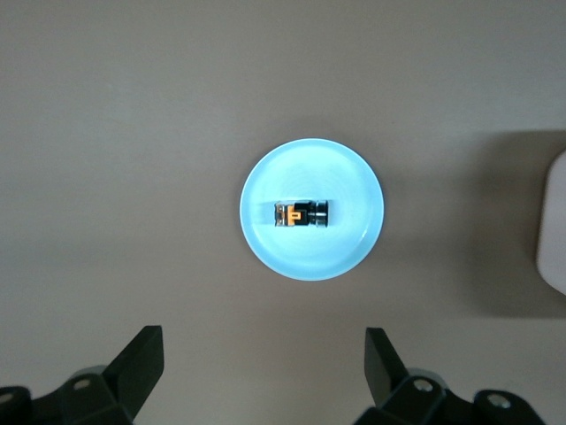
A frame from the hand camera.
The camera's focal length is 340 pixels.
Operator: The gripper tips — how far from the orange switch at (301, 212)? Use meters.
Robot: 0.274 m.
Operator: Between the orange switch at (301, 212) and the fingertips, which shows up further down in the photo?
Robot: The fingertips.
